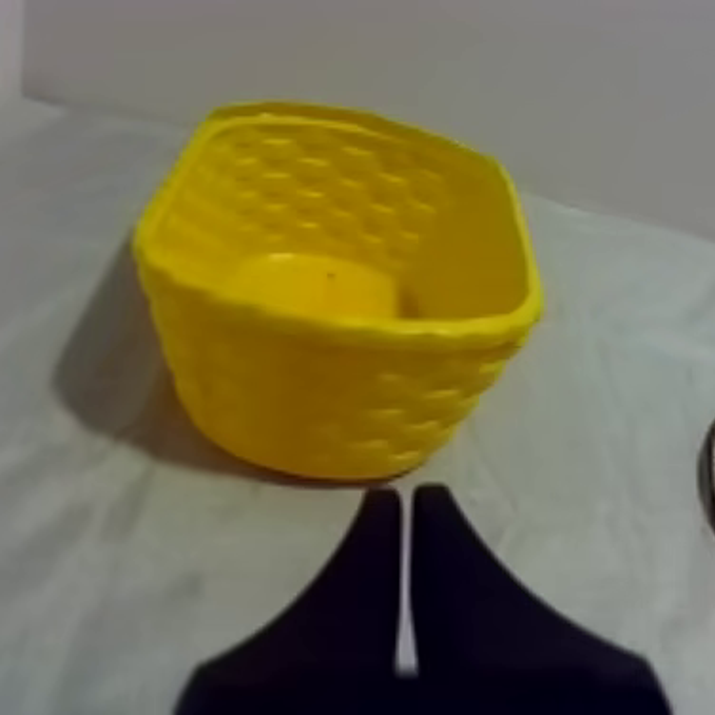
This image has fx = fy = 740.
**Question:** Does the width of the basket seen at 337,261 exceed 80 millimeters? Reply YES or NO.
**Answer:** YES

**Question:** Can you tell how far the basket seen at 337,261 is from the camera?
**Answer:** 52.3 centimeters

